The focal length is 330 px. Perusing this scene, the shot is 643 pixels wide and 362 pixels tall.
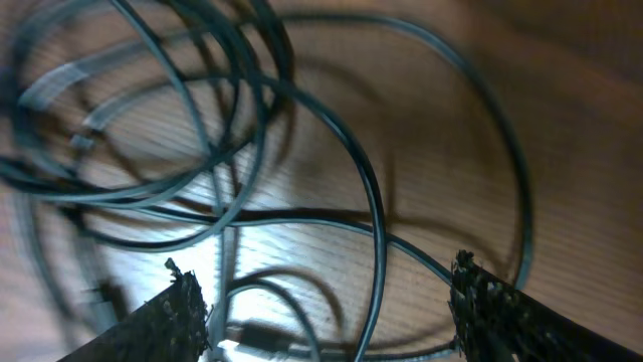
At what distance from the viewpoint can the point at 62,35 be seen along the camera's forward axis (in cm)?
13.7

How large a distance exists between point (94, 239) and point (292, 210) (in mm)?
93

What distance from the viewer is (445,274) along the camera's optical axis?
14.8 cm

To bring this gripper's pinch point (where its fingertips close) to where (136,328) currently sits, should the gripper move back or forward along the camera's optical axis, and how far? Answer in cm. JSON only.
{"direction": "back", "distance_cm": 2.9}

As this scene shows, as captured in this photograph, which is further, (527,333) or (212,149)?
(212,149)

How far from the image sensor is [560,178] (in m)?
0.14

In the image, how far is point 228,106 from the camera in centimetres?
14.0

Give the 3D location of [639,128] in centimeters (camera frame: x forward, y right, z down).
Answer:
(13.7, 13.6, -2.2)

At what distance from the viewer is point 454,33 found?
134 mm

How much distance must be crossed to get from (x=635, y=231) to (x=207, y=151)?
19.2 centimetres

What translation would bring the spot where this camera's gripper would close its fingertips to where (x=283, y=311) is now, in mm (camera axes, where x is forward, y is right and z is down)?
(58, -16, 27)

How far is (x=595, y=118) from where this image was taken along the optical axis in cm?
13.7

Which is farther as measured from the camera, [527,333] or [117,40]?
[117,40]

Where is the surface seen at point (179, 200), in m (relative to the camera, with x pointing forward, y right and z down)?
(0.146, -0.063, 0.009)

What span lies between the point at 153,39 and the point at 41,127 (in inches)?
2.52

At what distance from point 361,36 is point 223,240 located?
0.11 meters

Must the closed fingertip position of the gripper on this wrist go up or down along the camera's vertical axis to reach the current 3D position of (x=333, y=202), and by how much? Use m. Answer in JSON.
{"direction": "up", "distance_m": 0.025}

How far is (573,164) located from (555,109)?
2.6 cm

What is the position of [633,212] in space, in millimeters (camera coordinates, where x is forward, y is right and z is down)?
(142, 138, 15)

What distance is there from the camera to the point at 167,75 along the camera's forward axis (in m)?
0.14

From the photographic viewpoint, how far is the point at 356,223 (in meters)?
0.15

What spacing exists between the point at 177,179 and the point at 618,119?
192 mm

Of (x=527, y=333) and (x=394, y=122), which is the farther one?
(x=394, y=122)

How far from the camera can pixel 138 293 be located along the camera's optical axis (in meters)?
0.15

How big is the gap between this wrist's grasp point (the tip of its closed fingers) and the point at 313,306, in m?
0.06
